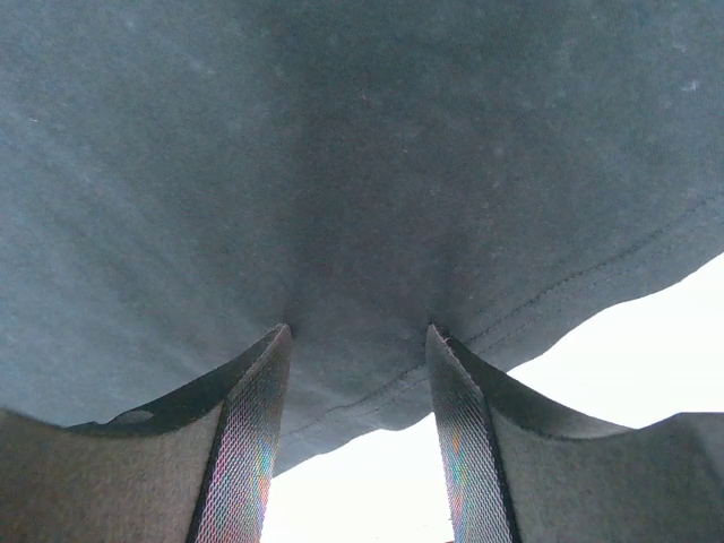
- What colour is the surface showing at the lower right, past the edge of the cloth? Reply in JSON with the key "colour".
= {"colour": "white"}
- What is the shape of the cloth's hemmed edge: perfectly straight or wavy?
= Slightly wavy
- Camera distance of pixel (362, 203) in centimetres? Round it. Leave out the unit.
= 12
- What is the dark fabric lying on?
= A plain, bright surface
- What's the distance from my viewpoint to the shirt at (339, 146) in centimetres? Round it. Leave out the unit.
= 11
- Pixel (282, 36) is how far from the camera in centimetres? Round it. Leave out the unit.
= 10
